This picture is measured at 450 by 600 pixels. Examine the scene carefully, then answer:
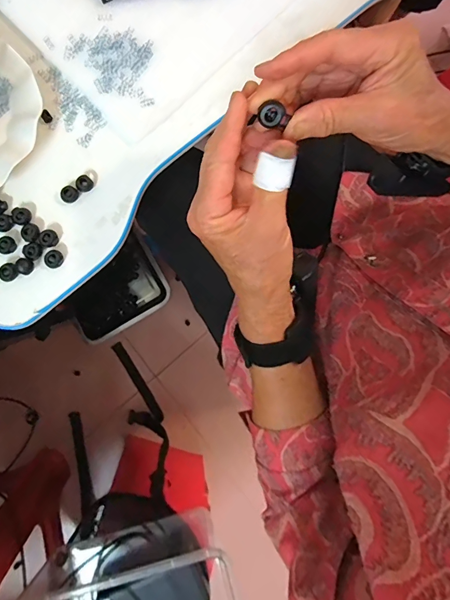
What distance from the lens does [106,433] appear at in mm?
1021

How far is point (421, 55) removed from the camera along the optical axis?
21.2cm

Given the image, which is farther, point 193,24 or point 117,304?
point 117,304

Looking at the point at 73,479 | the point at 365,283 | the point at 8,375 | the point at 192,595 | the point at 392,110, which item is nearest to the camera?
the point at 392,110

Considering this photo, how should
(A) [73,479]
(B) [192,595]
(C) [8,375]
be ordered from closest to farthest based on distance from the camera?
1. (B) [192,595]
2. (C) [8,375]
3. (A) [73,479]

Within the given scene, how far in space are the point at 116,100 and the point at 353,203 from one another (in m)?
0.307

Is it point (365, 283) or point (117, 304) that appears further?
point (117, 304)

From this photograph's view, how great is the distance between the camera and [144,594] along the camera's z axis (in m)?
0.671

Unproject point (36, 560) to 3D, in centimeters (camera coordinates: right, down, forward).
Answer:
(-37.2, 47.1, 83.7)

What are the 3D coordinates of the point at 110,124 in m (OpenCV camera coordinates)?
(-0.123, -0.190, 0.361)

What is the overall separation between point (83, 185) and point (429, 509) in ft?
1.138

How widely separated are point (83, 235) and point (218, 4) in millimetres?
302

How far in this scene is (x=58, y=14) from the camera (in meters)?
0.337

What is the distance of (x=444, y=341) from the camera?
307 mm

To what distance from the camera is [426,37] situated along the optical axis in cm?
111.3

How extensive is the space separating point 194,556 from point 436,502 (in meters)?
0.419

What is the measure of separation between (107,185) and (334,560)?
0.338 meters

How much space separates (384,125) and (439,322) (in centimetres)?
15.0

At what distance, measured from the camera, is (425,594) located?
0.226m

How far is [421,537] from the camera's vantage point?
0.241 m

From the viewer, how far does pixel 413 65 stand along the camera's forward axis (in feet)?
0.705

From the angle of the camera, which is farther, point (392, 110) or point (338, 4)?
point (338, 4)

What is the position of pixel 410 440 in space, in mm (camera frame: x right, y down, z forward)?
(105, 72, 266)
